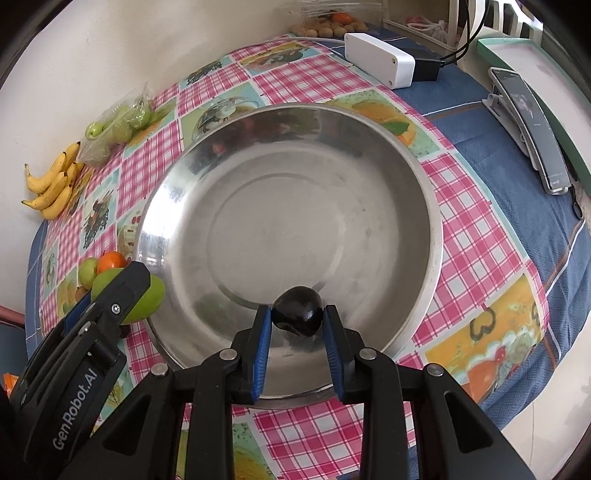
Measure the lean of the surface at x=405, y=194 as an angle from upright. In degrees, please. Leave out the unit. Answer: 25
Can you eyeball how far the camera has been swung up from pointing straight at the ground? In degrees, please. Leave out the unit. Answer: 24
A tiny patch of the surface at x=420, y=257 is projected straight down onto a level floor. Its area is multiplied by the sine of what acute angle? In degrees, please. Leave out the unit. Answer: 21
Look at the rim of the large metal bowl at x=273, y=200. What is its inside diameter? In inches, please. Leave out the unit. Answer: 8.5
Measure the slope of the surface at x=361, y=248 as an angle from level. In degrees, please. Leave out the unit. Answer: 4
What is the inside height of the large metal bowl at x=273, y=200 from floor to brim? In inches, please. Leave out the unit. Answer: 1.2
